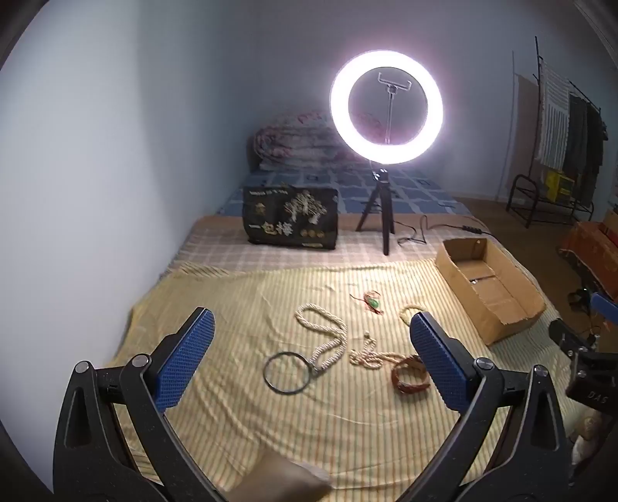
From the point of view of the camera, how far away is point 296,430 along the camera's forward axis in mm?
235

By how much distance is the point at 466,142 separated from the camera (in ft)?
5.195

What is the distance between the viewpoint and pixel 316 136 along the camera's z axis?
3.843ft

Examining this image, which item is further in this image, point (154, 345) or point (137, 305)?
point (137, 305)

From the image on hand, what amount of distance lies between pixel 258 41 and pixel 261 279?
159.9 cm

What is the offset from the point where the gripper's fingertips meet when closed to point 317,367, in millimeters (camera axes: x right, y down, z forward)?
(12, 148, 186)

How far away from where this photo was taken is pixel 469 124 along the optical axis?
1.490 metres

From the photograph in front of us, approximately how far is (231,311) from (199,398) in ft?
0.583

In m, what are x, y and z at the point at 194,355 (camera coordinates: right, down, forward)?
(-0.049, 0.048, 0.085)

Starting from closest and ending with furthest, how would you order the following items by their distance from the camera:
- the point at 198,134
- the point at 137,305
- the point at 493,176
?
the point at 137,305, the point at 198,134, the point at 493,176

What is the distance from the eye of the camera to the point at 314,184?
3.412 feet

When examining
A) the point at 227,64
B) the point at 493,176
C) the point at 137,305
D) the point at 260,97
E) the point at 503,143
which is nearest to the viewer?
the point at 137,305

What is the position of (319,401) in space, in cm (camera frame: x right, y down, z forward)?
(1.4, 21.6, 27.3)

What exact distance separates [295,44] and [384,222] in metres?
1.513

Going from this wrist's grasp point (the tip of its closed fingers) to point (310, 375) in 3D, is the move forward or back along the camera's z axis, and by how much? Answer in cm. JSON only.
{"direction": "forward", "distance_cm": 17.7}

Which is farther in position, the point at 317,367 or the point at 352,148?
the point at 352,148

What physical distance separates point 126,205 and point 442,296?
0.668 metres

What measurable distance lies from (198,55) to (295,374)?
35.64 inches

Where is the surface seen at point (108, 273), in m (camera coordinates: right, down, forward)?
(-0.368, 0.055, 0.318)

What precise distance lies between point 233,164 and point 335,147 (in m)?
0.550

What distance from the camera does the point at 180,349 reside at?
75 millimetres

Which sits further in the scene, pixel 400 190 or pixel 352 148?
pixel 400 190

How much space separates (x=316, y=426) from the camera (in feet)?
0.788

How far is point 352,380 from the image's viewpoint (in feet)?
0.973

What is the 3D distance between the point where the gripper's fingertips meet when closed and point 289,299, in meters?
0.322

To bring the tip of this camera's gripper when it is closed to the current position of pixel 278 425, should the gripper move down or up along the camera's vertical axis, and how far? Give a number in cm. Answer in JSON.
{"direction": "down", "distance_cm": 20.2}

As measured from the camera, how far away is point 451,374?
64mm
